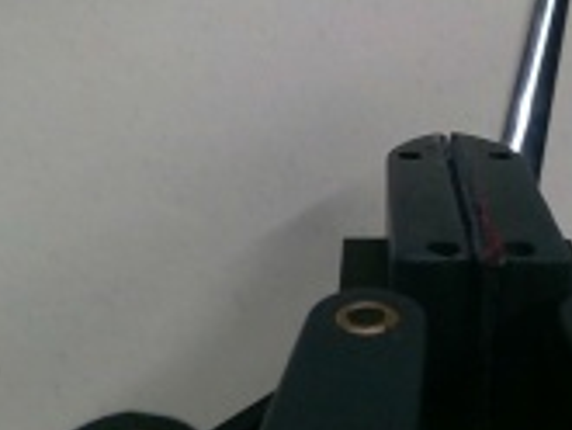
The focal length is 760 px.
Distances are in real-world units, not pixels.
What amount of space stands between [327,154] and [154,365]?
44 mm

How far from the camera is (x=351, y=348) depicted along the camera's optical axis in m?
0.07

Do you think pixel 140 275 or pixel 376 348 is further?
pixel 140 275

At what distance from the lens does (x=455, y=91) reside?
13.4cm

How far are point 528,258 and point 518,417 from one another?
0.02 metres

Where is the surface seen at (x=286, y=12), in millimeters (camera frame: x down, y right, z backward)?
(-38, 0, -140)

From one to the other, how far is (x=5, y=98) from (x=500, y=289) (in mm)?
93

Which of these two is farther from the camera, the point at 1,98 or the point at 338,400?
the point at 1,98

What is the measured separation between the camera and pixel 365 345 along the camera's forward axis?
6.9cm

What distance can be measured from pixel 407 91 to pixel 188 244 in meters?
0.05

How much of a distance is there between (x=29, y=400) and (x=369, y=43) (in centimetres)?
8.1

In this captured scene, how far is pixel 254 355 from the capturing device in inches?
4.59

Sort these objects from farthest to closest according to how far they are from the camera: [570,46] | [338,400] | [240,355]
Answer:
[570,46]
[240,355]
[338,400]

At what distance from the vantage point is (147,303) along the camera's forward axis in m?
0.12

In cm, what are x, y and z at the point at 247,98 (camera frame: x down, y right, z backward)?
(-2.0, -0.6, -13.3)

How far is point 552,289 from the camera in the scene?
0.08 m

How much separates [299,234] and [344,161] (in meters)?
0.01

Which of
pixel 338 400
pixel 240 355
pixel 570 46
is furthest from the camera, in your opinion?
pixel 570 46

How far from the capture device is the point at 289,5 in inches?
5.52

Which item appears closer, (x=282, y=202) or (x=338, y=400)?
(x=338, y=400)

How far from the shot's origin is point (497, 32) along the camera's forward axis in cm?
13.9

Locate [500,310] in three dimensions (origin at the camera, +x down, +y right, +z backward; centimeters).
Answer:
(1.0, 2.2, -7.7)

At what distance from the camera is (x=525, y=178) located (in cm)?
9.0
